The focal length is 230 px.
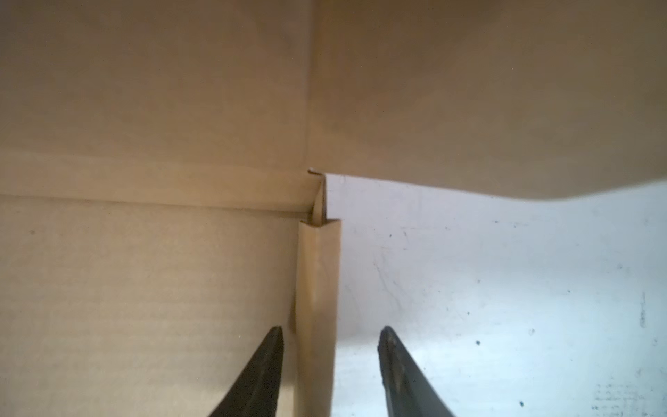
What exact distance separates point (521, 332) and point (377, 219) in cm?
10.7

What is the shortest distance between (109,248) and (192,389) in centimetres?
7.2

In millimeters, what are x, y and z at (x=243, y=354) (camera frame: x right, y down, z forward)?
(-42, 67, 113)

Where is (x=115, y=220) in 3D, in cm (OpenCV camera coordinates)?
(-10.0, 0.6, 10.8)

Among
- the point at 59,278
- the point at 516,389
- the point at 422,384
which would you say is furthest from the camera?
the point at 516,389

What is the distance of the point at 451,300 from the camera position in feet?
0.431

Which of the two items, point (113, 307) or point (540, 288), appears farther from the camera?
point (540, 288)

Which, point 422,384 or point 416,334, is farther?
point 416,334

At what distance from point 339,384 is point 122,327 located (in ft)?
0.346

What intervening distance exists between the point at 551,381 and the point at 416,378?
0.446 feet

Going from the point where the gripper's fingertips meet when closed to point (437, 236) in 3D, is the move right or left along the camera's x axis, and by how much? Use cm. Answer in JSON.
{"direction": "right", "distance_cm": 5.9}

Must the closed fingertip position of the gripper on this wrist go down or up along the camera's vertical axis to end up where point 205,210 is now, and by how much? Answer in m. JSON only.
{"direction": "up", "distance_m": 0.049}

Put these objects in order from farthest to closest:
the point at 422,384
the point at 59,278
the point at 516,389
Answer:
the point at 516,389
the point at 59,278
the point at 422,384

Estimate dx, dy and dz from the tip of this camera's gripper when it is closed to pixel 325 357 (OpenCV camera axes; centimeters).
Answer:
(-0.3, -0.2, -1.5)

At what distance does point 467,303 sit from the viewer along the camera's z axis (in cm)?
13.3

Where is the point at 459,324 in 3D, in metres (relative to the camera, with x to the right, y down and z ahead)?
(0.072, 0.062, 0.131)

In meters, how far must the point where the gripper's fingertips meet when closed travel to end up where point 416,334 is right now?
0.058

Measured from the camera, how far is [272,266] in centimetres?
11.8

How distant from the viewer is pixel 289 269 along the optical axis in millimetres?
119

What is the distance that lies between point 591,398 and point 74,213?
295mm

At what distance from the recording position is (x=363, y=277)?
0.409 feet

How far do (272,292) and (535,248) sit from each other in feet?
0.510

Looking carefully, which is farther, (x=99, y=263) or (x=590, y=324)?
(x=590, y=324)

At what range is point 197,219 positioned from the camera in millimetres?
114

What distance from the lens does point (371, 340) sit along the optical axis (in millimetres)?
123

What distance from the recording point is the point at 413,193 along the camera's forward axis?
13.2 centimetres

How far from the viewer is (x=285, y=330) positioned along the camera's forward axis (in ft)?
0.384
